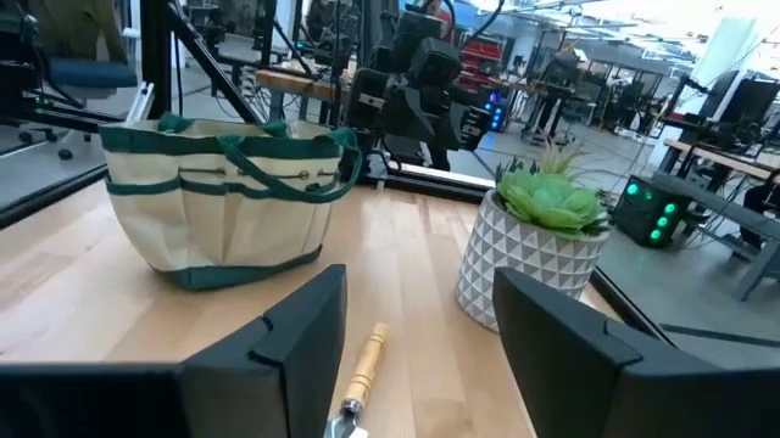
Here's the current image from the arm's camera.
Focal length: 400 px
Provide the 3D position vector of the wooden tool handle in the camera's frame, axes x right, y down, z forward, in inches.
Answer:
(-0.8, 4.9, 12.0)
